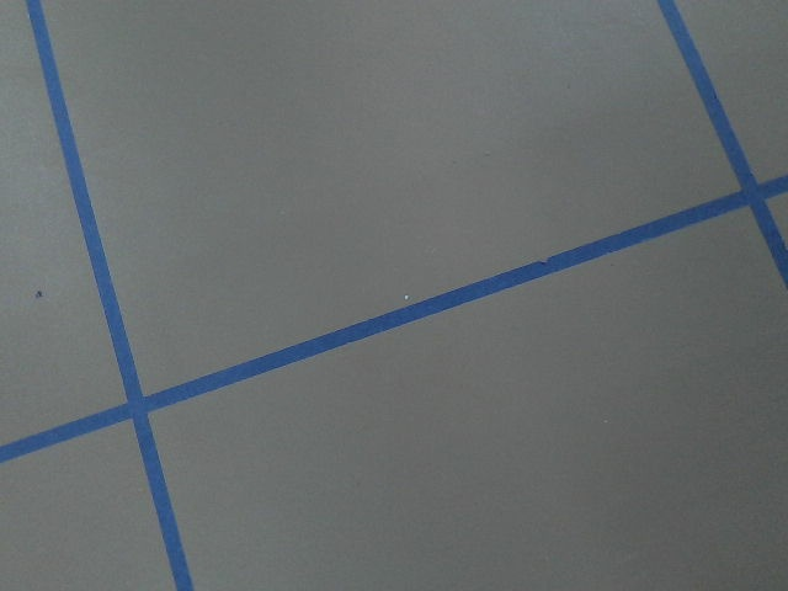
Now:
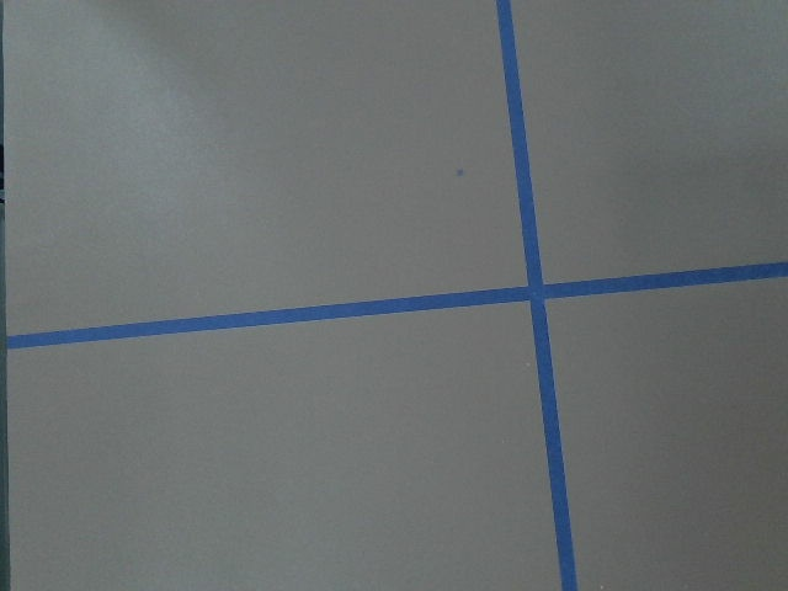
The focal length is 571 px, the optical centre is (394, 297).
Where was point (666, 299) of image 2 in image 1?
[270, 384]
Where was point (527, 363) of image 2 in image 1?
[140, 488]
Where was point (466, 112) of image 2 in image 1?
[36, 229]
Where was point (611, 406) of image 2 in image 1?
[233, 514]
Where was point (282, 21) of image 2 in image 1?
out of view
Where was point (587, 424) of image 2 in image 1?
[213, 539]
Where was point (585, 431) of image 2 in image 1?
[211, 548]
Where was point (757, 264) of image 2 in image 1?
[354, 325]
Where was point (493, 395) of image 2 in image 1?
[110, 532]
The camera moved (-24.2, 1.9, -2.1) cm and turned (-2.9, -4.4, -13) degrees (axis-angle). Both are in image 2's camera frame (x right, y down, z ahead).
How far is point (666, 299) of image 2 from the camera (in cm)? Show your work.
In image 1: (270, 384)
Lens distortion: small
Without the rotation = (270, 384) rotated by (2.9, 4.4, 13) degrees = (303, 329)
Disparity in x = 303 - 666 = -363 px
Pixels from centre = 303 - 394 = -91 px
Depth = (focal length × move right - pixels from centre × move ahead) / disparity = (571 × (-24.2) - (-91) × (-2.1)) / (-363) = (-13818.2 - 191.1) / (-363) = -14009.3 / (-363) = 38.6 cm
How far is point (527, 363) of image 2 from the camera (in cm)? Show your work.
In image 1: (140, 488)
Lens distortion: small
Without the rotation = (140, 488) rotated by (2.9, 4.4, 13) degrees = (162, 397)
Disparity in x = 162 - 527 = -365 px
Pixels from centre = 162 - 394 = -232 px
Depth = (focal length × move right - pixels from centre × move ahead) / disparity = (571 × (-24.2) - (-232) × (-2.1)) / (-365) = (-13818.2 - 487.2) / (-365) = -14305.4 / (-365) = 39.2 cm
